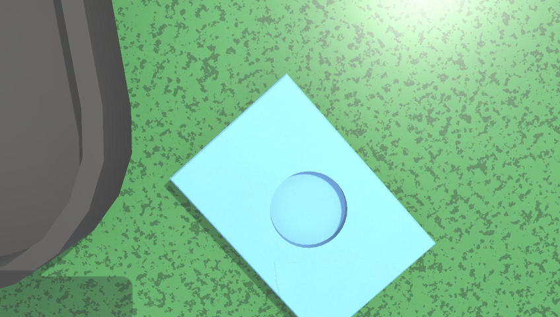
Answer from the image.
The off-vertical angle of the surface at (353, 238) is 90°.
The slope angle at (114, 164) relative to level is 90°.
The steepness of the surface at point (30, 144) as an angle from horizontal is 0°.
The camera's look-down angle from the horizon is 85°.
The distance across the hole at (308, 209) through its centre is 1.0 in.
